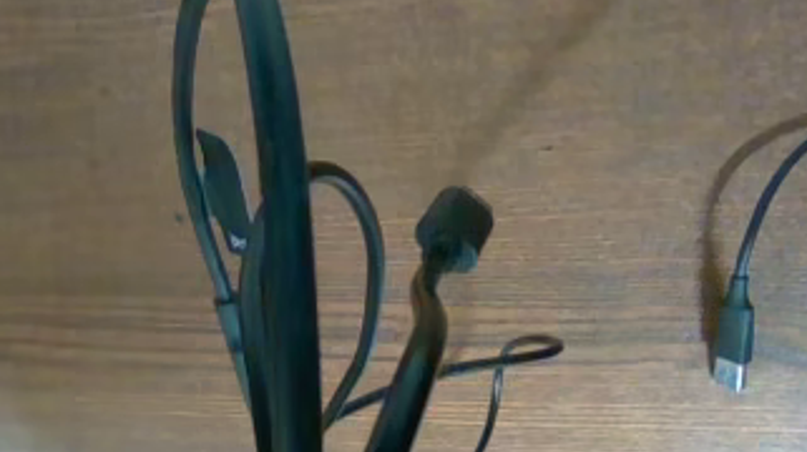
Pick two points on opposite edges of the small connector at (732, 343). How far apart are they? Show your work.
True size ~ 4.6 cm
Edge pixels: (726, 384), (744, 278)
Apparent size = sqrt((744 - 726)**2 + (384 - 278)**2) = 108 px
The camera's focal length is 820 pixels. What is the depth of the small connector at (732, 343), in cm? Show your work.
Distance from the camera = focal length * true size / apparent size = 820 * 4.6 / 108 = 34.9 cm
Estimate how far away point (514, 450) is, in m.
0.376
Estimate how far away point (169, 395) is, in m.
0.424
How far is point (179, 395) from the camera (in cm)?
42.3
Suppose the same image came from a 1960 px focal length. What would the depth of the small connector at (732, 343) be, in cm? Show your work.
Distance from the camera = focal length * true size / apparent size = 1960 * 4.6 / 108 = 83.5 cm
